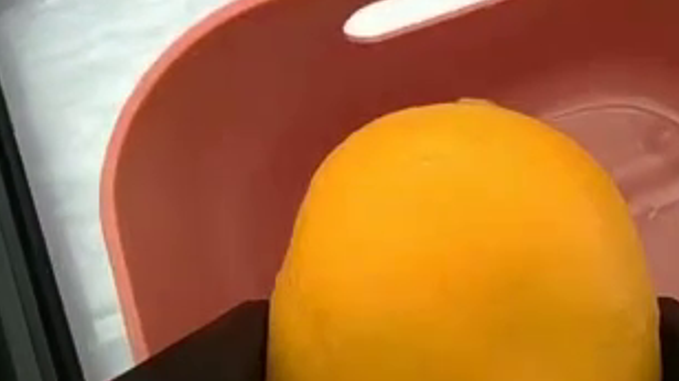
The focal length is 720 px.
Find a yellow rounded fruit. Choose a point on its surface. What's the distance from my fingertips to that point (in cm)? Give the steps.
Where the fingertips would meet: pixel (453, 343), depth ~ 11.0 cm
Yellow rounded fruit: pixel (466, 353), depth ~ 8.3 cm
Forward = object depth - fingertip depth = 8.3 - 11.0 = -2.7 cm
Right of the fingertips ~ -0.1 cm
Down from the fingertips ~ -0.3 cm
Straight-line distance = sqrt(forward**2 + right**2 + down**2) = sqrt((-2.7)**2 + (-0.1)**2 + (-0.3)**2) = 2.7 cm
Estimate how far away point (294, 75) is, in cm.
14.8
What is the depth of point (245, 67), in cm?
13.8
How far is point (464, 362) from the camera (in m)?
0.083
